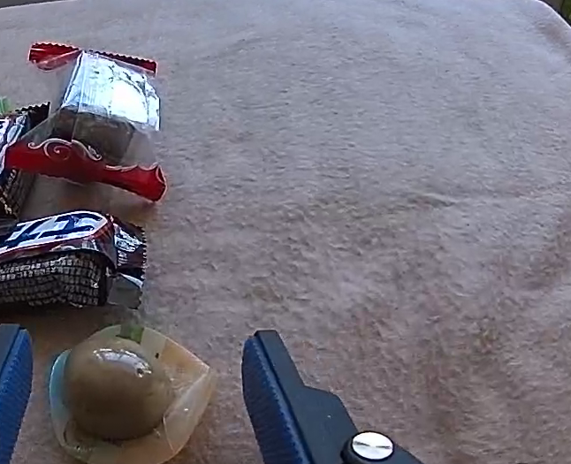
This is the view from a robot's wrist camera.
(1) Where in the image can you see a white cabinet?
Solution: White cabinet not visible.
(2) The vacuum-packed brown egg is how far from the camera?
Solution: Approximately 12.0 centimeters.
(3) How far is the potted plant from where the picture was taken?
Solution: Not found.
